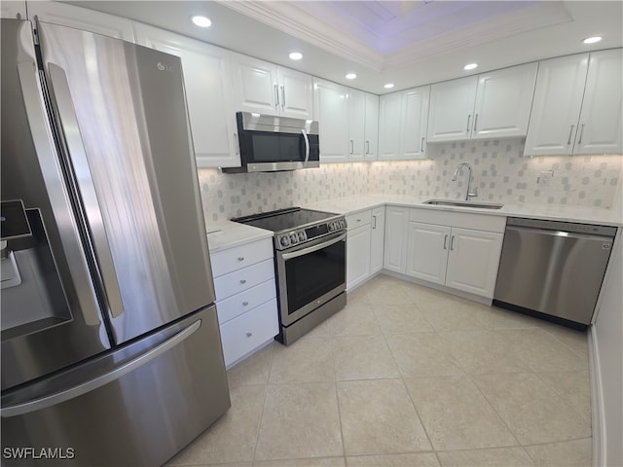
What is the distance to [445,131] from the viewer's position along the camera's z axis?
2906 millimetres

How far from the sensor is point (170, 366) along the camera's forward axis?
4.04 ft

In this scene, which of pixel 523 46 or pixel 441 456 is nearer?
pixel 441 456

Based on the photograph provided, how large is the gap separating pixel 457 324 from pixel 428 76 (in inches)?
96.3

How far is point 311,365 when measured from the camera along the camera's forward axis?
1.97m

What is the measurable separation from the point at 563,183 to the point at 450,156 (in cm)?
107

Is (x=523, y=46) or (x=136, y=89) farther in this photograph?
(x=523, y=46)

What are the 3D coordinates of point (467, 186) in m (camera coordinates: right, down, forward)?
(1.82, -0.55, 3.08)

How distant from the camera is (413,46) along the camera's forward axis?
2.27 meters

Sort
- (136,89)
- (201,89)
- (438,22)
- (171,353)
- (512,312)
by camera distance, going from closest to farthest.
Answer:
(136,89) < (171,353) < (201,89) < (438,22) < (512,312)

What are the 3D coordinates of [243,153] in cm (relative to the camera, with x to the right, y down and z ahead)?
(-51, -61, 200)

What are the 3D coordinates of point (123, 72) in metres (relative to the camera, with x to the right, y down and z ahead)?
(-0.69, -0.59, 0.97)

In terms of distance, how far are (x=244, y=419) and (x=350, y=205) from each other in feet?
6.98

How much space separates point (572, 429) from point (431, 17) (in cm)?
295

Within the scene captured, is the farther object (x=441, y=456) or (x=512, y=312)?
(x=512, y=312)

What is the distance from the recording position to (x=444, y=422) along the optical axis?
152 centimetres

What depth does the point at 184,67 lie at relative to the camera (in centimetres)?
168

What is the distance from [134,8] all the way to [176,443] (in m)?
2.23

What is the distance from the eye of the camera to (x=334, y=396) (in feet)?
5.62

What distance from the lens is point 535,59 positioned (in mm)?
2295

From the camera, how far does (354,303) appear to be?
9.20 feet

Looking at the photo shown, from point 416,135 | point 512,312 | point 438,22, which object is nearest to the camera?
point 438,22

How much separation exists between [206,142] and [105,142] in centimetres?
95
